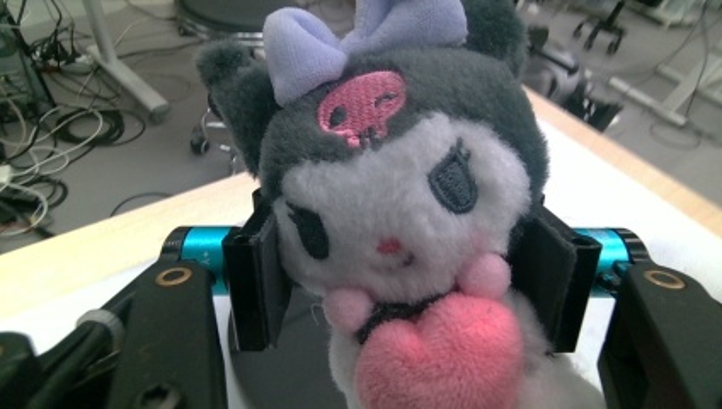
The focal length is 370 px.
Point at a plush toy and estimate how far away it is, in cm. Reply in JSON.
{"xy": [380, 120], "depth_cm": 7.5}
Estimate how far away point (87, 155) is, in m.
1.175
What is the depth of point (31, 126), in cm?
116.1
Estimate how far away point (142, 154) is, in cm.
122.8
